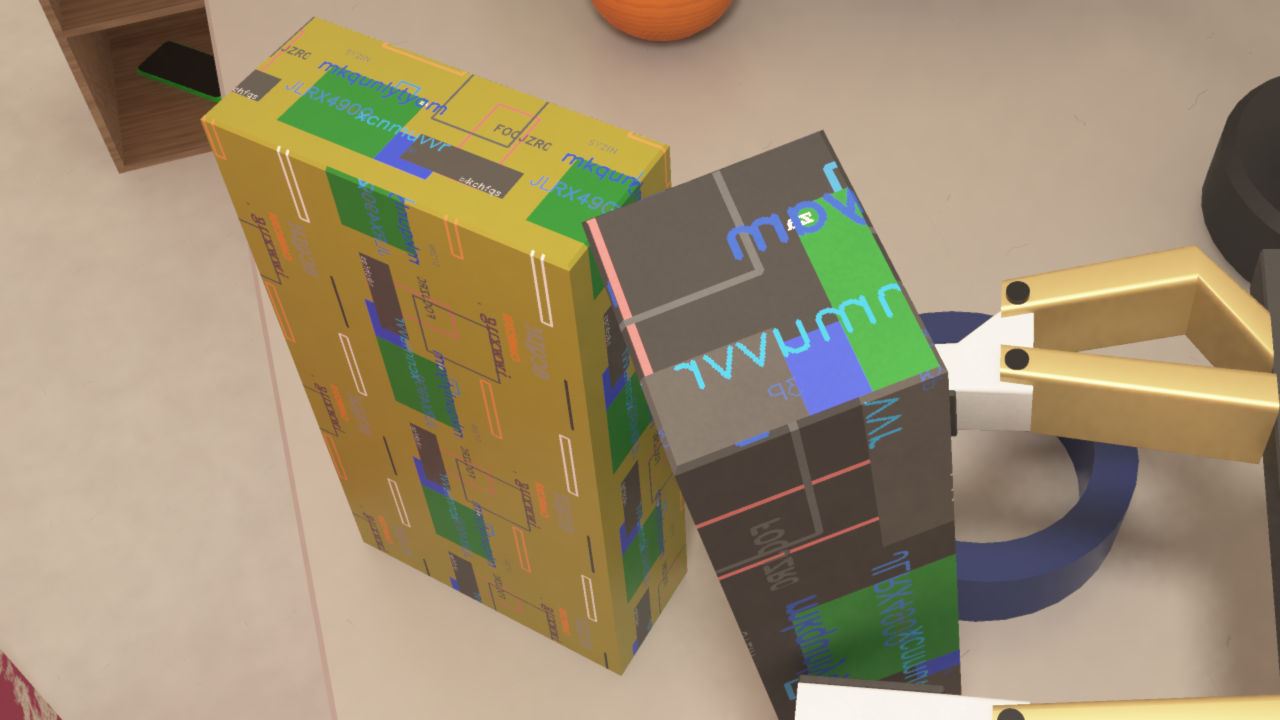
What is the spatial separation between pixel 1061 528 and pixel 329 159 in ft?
0.788

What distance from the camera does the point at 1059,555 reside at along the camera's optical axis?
40.9 cm

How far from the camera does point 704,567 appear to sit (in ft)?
1.441

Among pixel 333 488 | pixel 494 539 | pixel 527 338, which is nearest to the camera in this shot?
pixel 527 338

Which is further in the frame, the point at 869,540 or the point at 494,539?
the point at 494,539

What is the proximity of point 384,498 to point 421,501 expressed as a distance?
18mm

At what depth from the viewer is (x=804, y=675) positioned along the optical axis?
24.4 centimetres

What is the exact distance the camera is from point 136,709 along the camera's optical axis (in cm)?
133.7

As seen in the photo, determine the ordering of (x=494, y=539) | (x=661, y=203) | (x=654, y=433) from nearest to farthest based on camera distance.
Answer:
(x=661, y=203), (x=654, y=433), (x=494, y=539)

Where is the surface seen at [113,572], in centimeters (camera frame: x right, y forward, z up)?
(-53.5, 143.2, -21.6)

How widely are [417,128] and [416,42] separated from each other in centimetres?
31.8

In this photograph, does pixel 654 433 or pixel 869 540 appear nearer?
pixel 869 540

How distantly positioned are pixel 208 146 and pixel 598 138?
1622mm

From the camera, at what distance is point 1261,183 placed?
1.582 feet

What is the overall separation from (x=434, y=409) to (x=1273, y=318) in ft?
0.634

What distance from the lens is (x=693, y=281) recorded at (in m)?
0.193

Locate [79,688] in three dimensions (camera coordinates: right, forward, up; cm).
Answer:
(-53.8, 135.4, -31.5)

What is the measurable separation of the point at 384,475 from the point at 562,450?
0.088 m

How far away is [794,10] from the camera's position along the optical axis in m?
0.607

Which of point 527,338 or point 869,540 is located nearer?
point 869,540

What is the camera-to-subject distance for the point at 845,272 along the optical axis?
0.189 metres

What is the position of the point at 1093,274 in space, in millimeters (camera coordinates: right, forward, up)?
(87, 270, 16)

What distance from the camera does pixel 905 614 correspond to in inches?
9.68
